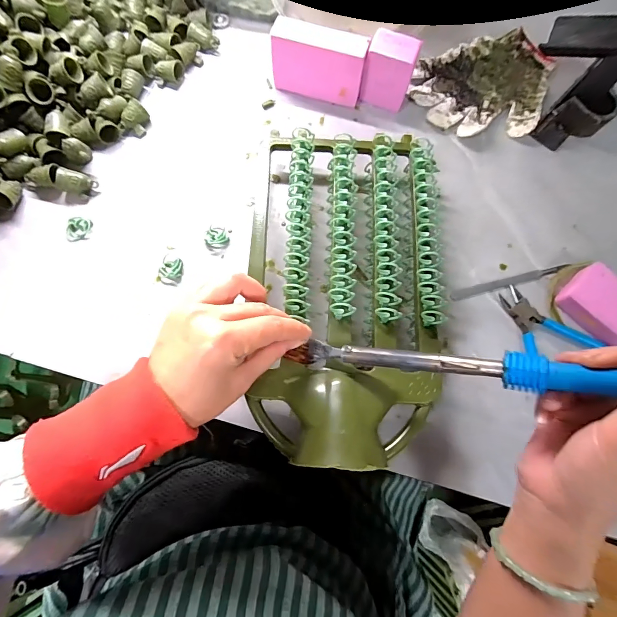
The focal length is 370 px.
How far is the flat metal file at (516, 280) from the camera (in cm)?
40.1
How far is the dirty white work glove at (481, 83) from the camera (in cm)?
46.9
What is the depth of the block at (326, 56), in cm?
43.5
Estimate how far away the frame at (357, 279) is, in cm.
35.9
